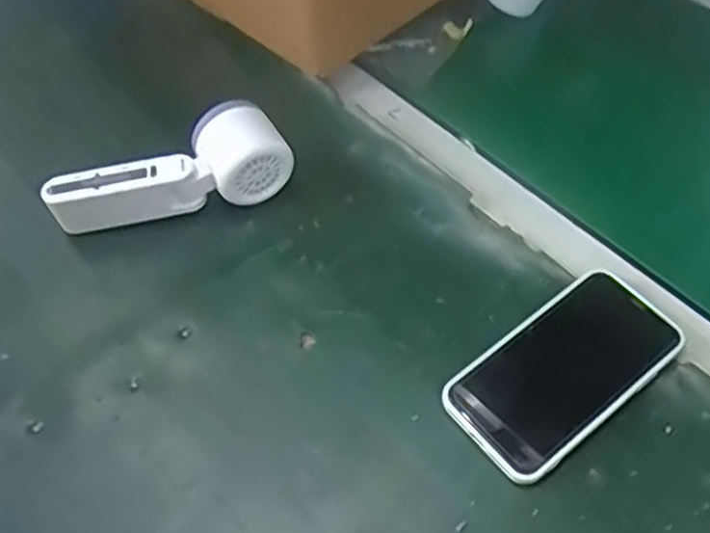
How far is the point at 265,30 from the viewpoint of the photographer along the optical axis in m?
0.604

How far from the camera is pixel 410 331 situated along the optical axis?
480 millimetres

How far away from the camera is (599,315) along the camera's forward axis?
465 mm

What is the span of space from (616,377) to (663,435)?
4.2cm

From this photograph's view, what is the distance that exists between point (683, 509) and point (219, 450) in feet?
0.865

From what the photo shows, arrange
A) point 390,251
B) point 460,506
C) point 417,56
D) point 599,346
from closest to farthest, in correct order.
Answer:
1. point 460,506
2. point 599,346
3. point 390,251
4. point 417,56

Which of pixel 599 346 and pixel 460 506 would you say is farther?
pixel 599 346

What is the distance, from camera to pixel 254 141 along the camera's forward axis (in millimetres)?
499

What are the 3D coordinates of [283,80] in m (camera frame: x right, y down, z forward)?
(-0.060, -0.156, 0.619)

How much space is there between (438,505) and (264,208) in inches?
9.60

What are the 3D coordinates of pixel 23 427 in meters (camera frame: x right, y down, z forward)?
(-0.194, 0.094, 0.434)

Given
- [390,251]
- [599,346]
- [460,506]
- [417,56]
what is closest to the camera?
[460,506]

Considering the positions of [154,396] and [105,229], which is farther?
[105,229]

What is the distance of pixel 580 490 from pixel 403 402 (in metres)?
0.111

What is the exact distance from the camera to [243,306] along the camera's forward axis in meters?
0.489

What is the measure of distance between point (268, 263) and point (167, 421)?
0.413 ft

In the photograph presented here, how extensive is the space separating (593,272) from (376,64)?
0.264 m

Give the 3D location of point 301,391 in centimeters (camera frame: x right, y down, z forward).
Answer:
(-3.3, 7.7, 45.6)

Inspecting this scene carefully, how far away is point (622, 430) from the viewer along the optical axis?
43.6cm

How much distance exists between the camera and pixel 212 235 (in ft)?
1.711

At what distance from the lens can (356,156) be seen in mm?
563

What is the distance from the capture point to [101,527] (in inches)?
15.87

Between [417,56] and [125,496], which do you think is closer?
[125,496]
